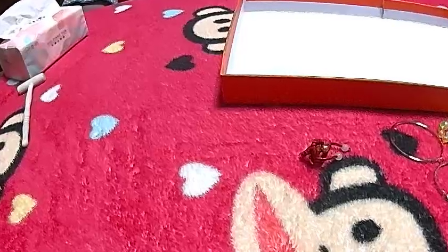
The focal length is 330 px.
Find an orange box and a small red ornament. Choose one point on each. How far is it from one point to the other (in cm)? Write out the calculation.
Orange box: at (303, 55), depth ≈ 32.3 cm
Small red ornament: at (321, 151), depth ≈ 22.7 cm
Offset across the image ≈ 10.4 cm
Depth offset = 32.3 - 22.7 = 9.6 cm
Total distance = √(offset across the image² + depth offset²) = √(10.4² + 9.6²) = 14.2 cm
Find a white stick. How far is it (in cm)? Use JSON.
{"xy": [25, 127], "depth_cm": 27.7}
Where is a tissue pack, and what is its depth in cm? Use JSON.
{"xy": [40, 43], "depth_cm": 32.9}
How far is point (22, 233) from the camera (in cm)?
20.2
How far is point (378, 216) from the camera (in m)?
0.204
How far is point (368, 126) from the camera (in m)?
0.260
